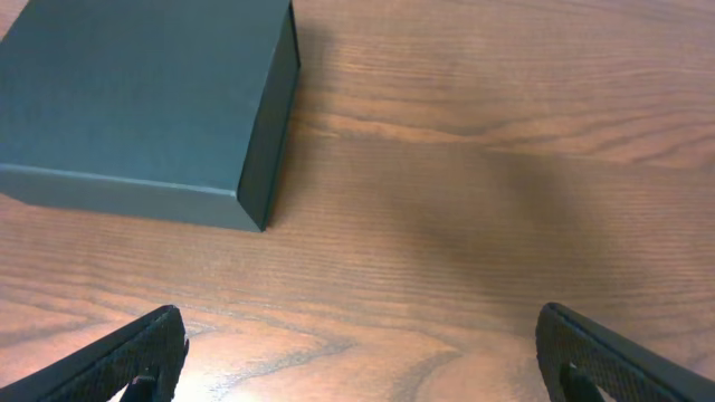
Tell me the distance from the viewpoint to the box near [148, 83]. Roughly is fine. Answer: About 249 mm.
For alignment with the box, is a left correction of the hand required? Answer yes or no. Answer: Yes.
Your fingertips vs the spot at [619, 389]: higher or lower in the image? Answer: Higher.
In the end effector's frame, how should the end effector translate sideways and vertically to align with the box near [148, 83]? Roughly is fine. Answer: Left: 144 mm, then up: 41 mm.
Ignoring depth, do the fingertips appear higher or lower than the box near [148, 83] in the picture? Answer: Lower.
